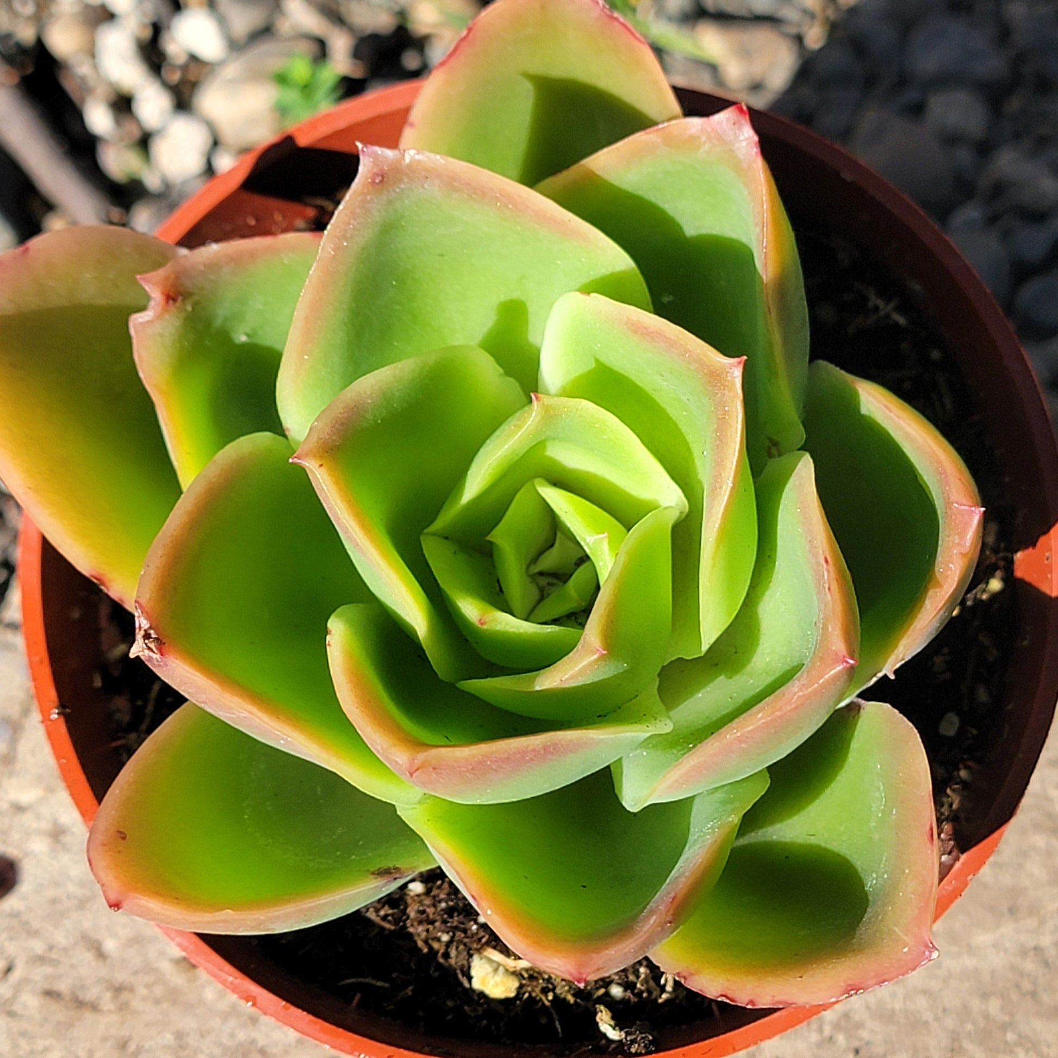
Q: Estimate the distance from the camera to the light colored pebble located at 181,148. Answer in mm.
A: It's about 300 mm away.
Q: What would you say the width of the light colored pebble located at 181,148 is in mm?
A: I'd say 11 mm.
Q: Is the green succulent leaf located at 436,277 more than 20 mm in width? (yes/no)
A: yes
